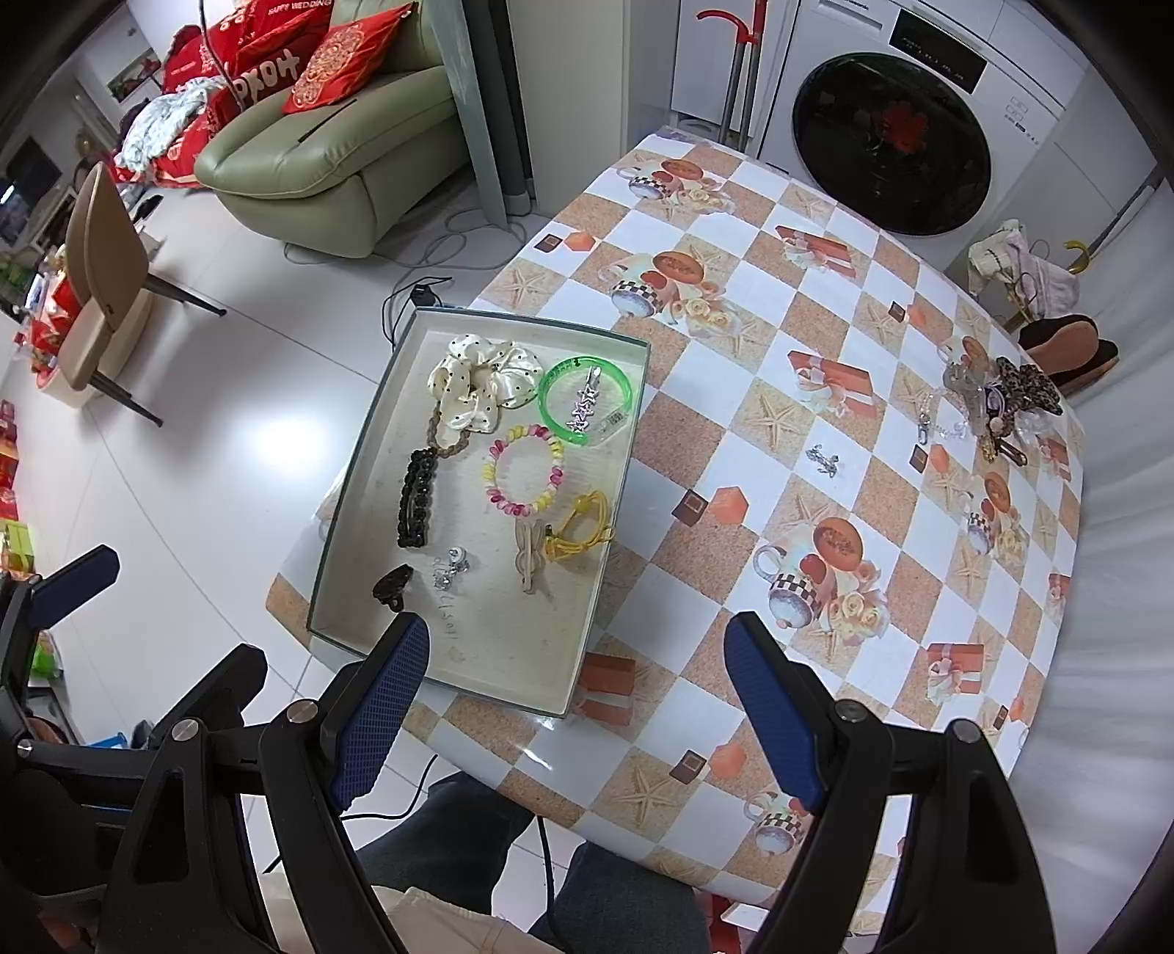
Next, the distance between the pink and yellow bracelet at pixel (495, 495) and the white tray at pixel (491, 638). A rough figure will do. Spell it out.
One hundred ten millimetres
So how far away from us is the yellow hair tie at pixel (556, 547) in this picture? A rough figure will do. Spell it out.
Three hundred thirty-two millimetres
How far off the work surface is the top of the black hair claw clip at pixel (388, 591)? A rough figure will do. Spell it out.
Twenty-seven millimetres
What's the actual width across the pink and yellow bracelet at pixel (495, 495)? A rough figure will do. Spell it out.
Sixty-four millimetres
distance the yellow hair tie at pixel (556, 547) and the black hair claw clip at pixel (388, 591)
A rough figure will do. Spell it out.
One hundred thirty-two millimetres
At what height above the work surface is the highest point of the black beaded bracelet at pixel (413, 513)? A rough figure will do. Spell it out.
Twenty-two millimetres
